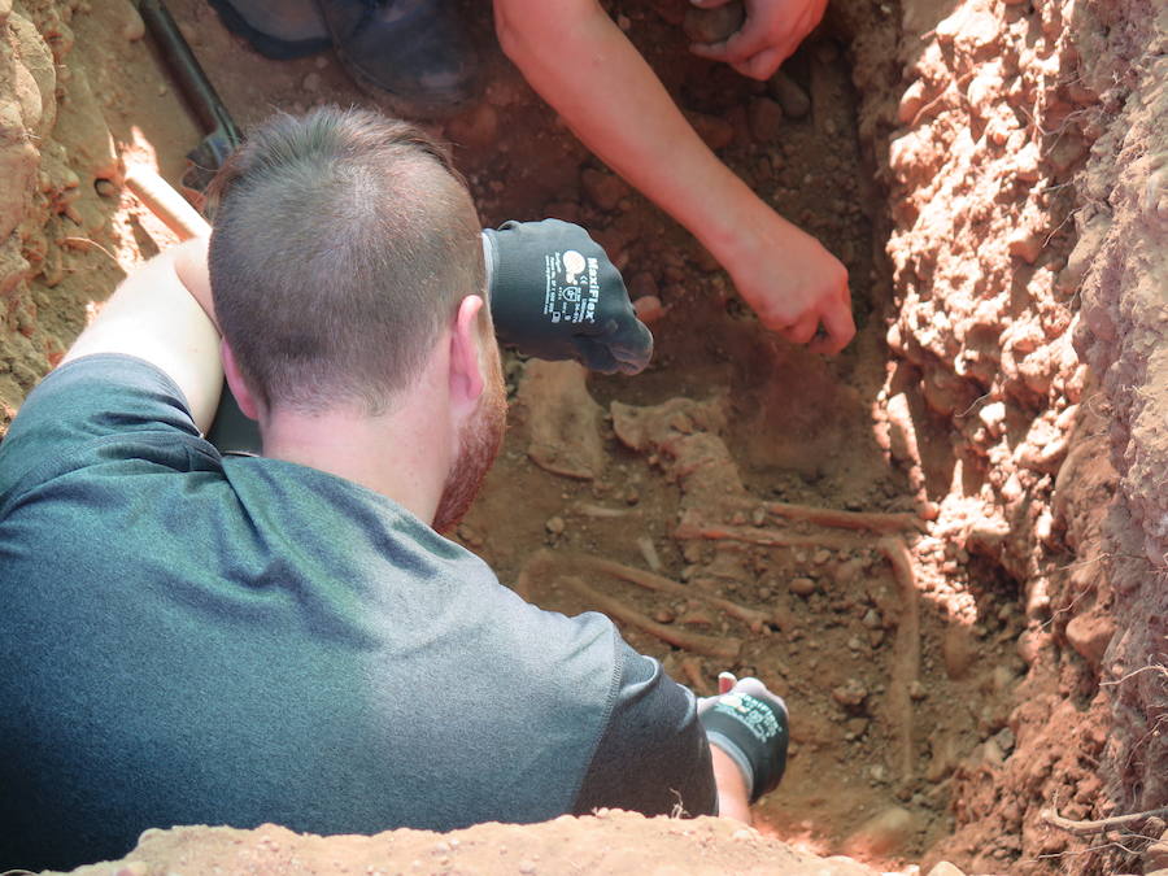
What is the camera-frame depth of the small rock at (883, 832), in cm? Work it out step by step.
Opposite edges: (844, 853), (914, 815)
Real size across the view ~ 15.1 cm
Size in the image = sqrt((914 - 844)**2 + (853 - 815)**2) = 80 px
Focal length ~ 1110 px
Distance = focal length * real size / size in the image = 1110 * 15.1 / 80 = 209.5 cm
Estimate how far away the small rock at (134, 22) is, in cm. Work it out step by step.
Opposite edges: (130, 2), (129, 42)
Real size across the view ~ 9.4 cm
Size in the image = sqrt((130 - 129)**2 + (42 - 2)**2) = 40 px
Distance = focal length * real size / size in the image = 1110 * 9.4 / 40 = 260.9 cm
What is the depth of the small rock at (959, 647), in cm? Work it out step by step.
Opposite edges: (955, 622), (960, 678)
Real size across the view ~ 11.2 cm
Size in the image = sqrt((960 - 955)**2 + (678 - 622)**2) = 56 px
Distance = focal length * real size / size in the image = 1110 * 11.2 / 56 = 222.0 cm
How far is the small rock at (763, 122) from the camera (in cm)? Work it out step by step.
Opposite edges: (764, 96), (764, 142)
Real size across the view ~ 11.8 cm
Size in the image = 142 - 96 = 46 px
Distance = focal length * real size / size in the image = 1110 * 11.8 / 46 = 284.7 cm
